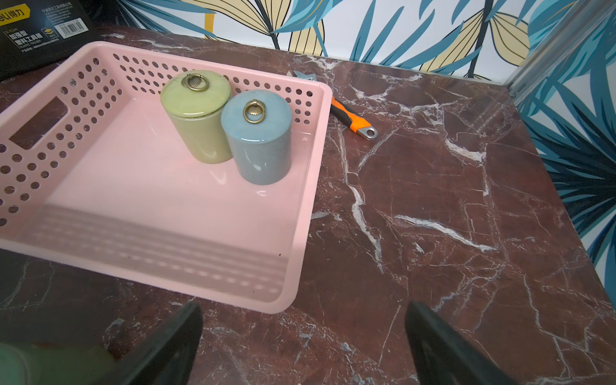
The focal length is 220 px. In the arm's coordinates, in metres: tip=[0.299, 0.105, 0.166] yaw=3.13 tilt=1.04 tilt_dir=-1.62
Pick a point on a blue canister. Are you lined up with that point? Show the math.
Blue canister: pixel (255, 118)
Where the gripper would land if lowered straight down: (293, 329)
Error right in the image ≈ -0.049 m
Error up in the image ≈ 0.175 m
Image right, in the arm's axes = (cos(yaw), sin(yaw)) = (cos(3.13), sin(3.13)) = (-1.000, 0.012)
Image up, in the arm's axes = (-sin(yaw), cos(yaw)) = (-0.012, -1.000)
Move = error right × image right + error up × image up = -0.049 × (-1.000, 0.012) + 0.175 × (-0.012, -1.000) = (0.047, -0.176) m
Target = tip + move = (0.299, 0.105) + (0.047, -0.176) = (0.346, -0.071) m
Distance to move = √(0.047² + (-0.176)²) = 0.182 m
Lined up (within 0.02 m)? 0.182 ≥ 0.02, so no
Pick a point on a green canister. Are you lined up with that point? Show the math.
Green canister: pixel (195, 94)
Where the gripper would land if lowered straight down: (293, 329)
Error right in the image ≈ -0.119 m
Error up in the image ≈ 0.206 m
Image right, in the arm's axes = (cos(yaw), sin(yaw)) = (cos(3.13), sin(3.13)) = (-1.000, 0.012)
Image up, in the arm's axes = (-sin(yaw), cos(yaw)) = (-0.012, -1.000)
Move = error right × image right + error up × image up = -0.119 × (-1.000, 0.012) + 0.206 × (-0.012, -1.000) = (0.117, -0.207) m
Target = tip + move = (0.299, 0.105) + (0.117, -0.207) = (0.416, -0.102) m
Distance to move = √(0.117² + (-0.207)²) = 0.238 m
Lined up (within 0.02 m)? 0.238 ≥ 0.02, so no
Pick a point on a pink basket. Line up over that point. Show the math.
Pink basket: pixel (114, 205)
Where the gripper would land if lowered straight down: (293, 329)
Error right in the image ≈ -0.232 m
Error up in the image ≈ 0.123 m
Image right, in the arm's axes = (cos(yaw), sin(yaw)) = (cos(3.13), sin(3.13)) = (-1.000, 0.012)
Image up, in the arm's axes = (-sin(yaw), cos(yaw)) = (-0.012, -1.000)
Move = error right × image right + error up × image up = -0.232 × (-1.000, 0.012) + 0.123 × (-0.012, -1.000) = (0.231, -0.126) m
Target = tip + move = (0.299, 0.105) + (0.231, -0.126) = (0.530, -0.021) m
Distance to move = √(0.231² + (-0.126)²) = 0.263 m
Lined up before moving (within 0.02 m)? 0.263 ≥ 0.02, so no
